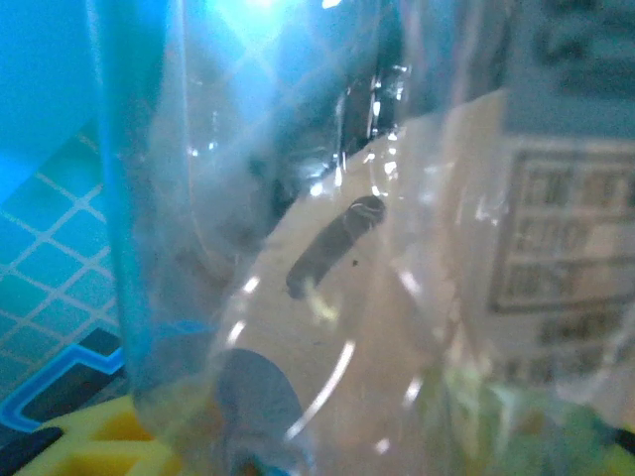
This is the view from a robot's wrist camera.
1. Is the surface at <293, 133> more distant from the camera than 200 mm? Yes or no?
Yes.
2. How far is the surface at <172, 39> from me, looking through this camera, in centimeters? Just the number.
22.4
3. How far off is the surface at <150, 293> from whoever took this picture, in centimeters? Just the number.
30.0
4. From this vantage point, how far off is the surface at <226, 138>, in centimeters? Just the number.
26.1
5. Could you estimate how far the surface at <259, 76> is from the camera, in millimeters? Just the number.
245
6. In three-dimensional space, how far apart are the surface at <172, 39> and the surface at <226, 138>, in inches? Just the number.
2.6
